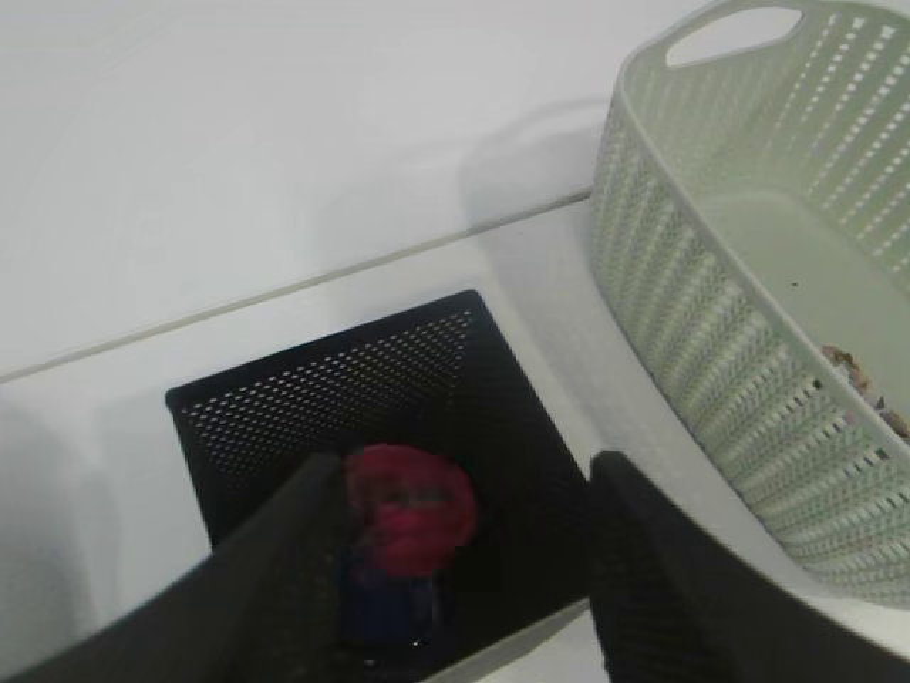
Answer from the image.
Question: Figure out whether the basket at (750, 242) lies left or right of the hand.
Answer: right

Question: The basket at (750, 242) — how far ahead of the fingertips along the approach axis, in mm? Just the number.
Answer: 222

